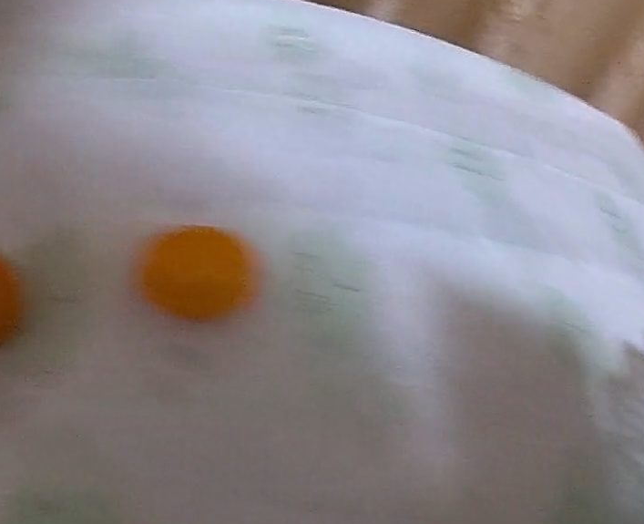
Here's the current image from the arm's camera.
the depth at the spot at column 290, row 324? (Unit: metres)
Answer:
0.230
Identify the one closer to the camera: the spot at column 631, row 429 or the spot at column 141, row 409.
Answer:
spot at column 141, row 409
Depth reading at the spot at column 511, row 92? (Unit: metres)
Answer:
0.447
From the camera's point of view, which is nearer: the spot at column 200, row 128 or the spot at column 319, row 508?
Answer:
spot at column 319, row 508
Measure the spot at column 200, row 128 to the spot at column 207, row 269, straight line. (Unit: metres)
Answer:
0.122
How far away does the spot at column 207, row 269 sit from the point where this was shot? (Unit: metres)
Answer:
0.201
